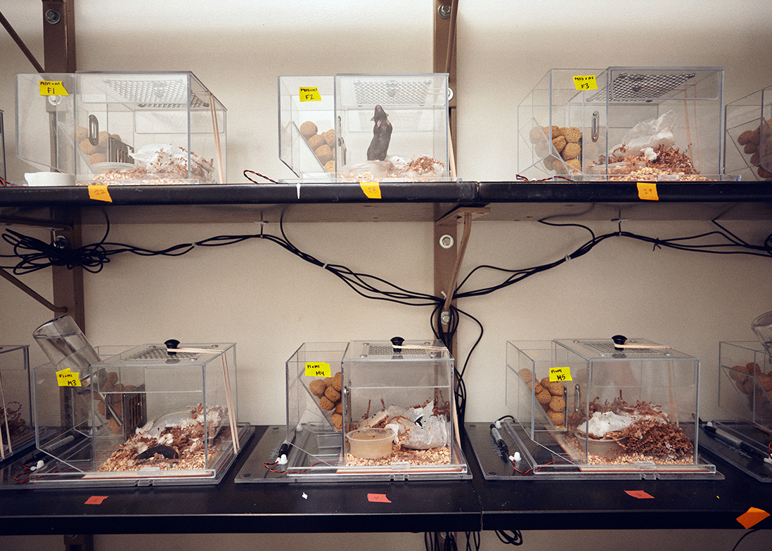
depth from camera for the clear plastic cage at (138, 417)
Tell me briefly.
It's roughly 764 mm from the lens.
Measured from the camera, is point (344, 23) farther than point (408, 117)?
Yes.
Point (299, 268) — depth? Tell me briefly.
960 mm.
